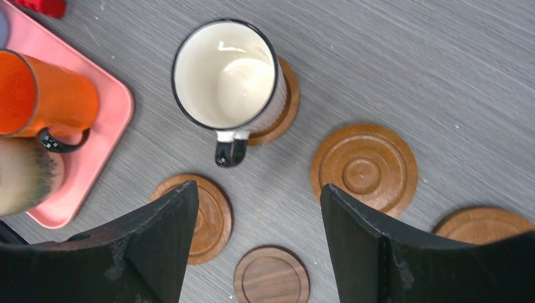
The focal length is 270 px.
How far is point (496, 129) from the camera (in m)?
0.274
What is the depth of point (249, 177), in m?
0.321
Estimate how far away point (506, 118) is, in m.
0.272
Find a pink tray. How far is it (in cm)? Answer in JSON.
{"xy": [32, 41], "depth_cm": 36.4}
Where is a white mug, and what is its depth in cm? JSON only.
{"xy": [229, 83], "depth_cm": 30.9}
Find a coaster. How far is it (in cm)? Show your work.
Pixel: (270, 274)
Edge pixels: (235, 274), (306, 274)
Size in pixels = 306 - 235 = 71 px
True size ~ 8.4 cm
Distance = focal length * true size / size in pixels = 270 * 8.4 / 71 = 31.9 cm
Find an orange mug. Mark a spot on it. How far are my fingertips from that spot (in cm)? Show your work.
Where the fingertips would meet: at (258, 188), depth ~ 14.9 cm
Orange mug: at (49, 96), depth ~ 27.7 cm
Ahead = object depth - fingertip depth = 27.7 - 14.9 = 12.8 cm
Right of the fingertips ~ -21.8 cm
Down from the fingertips ~ -7.8 cm
Distance = sqrt(ahead**2 + right**2 + down**2) = sqrt(12.8**2 + (-21.8)**2 + (-7.8)**2) = 26.5 cm
